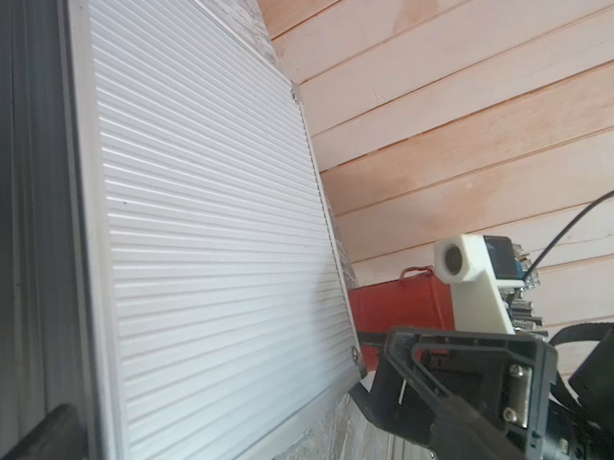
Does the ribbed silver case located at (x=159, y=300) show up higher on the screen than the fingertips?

Yes.

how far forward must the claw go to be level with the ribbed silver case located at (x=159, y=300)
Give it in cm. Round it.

3 cm.

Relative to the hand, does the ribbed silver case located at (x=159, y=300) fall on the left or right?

Left.

